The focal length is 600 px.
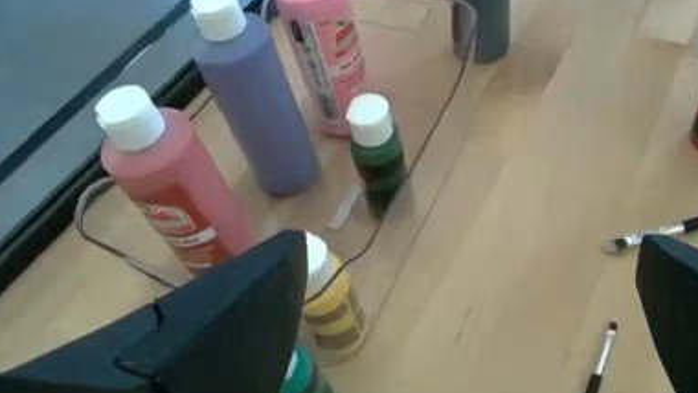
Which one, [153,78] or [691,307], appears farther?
[153,78]

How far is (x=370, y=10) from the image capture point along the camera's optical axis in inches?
23.09

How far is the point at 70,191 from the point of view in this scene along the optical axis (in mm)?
491

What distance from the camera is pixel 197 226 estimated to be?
1.170 feet

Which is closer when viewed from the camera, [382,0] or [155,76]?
[382,0]

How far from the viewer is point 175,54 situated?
1.978 meters

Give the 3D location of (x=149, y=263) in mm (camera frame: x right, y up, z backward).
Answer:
(-144, -48, -457)

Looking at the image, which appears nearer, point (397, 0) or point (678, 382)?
point (678, 382)

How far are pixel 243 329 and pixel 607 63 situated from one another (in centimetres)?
48.2

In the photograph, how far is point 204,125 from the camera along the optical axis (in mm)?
532

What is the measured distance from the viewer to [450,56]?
0.526 meters

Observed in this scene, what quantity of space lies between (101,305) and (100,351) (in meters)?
0.408

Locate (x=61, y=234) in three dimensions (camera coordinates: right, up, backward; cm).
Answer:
(-22.1, -2.8, -49.0)

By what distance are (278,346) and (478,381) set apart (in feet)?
0.946

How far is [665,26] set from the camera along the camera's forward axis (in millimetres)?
495

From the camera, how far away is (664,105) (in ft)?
1.462

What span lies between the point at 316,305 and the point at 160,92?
30.4 centimetres
